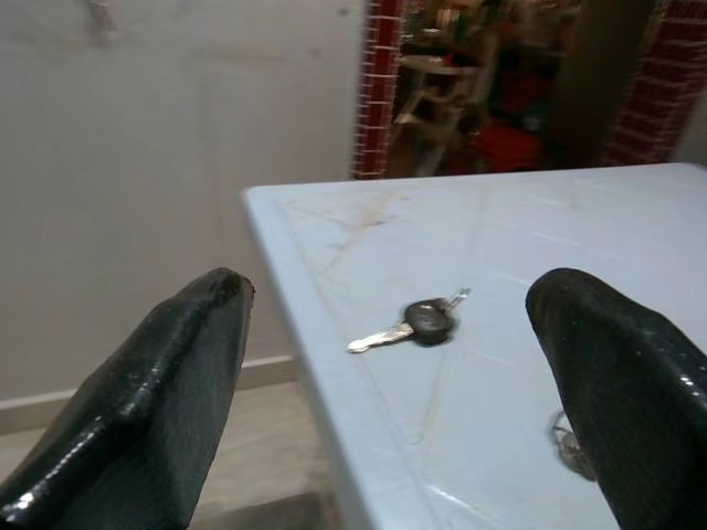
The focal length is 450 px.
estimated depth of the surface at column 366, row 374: 271 mm
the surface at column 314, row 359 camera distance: 278 mm
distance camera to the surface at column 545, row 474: 223 mm
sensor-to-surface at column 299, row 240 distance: 404 mm
